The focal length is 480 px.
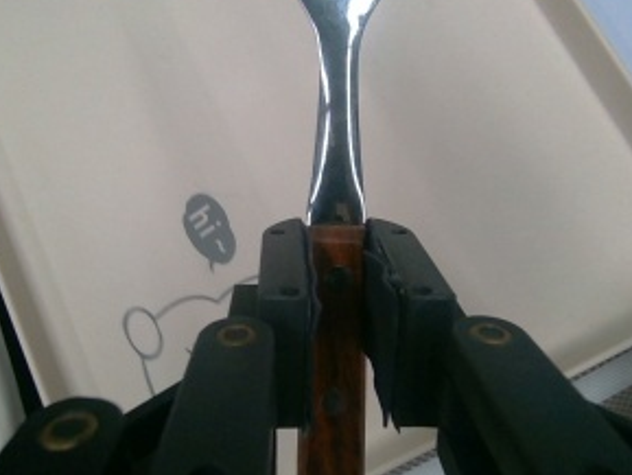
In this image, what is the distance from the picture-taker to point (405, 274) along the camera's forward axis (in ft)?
0.261

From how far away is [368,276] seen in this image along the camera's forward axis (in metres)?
0.089

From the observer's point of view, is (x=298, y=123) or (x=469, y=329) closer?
(x=469, y=329)

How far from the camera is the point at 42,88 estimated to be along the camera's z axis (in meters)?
0.212

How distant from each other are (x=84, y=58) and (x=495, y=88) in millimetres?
188

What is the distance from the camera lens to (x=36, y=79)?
0.212 meters

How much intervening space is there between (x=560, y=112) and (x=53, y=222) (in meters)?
0.226

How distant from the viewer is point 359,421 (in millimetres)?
92

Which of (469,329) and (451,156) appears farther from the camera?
(451,156)

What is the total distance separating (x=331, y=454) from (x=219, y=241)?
0.410 ft

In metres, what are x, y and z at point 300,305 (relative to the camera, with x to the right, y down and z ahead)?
(-0.002, 0.010, 0.073)

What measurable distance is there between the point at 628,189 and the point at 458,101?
0.079 metres

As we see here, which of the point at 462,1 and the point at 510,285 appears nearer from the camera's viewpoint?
the point at 510,285

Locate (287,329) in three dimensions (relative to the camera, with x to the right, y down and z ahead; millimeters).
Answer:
(-4, 14, 73)

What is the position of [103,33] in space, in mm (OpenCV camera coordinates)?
(-100, -96, 216)

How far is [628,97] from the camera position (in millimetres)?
199

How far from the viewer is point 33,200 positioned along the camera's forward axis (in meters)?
0.204

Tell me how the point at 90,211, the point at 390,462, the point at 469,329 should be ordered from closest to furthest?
the point at 469,329, the point at 390,462, the point at 90,211

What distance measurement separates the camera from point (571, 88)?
0.690ft

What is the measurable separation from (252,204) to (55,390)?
110 millimetres

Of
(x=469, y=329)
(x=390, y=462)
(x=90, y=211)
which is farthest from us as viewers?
(x=90, y=211)

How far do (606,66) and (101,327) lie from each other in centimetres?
23.7

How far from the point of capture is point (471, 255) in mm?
200
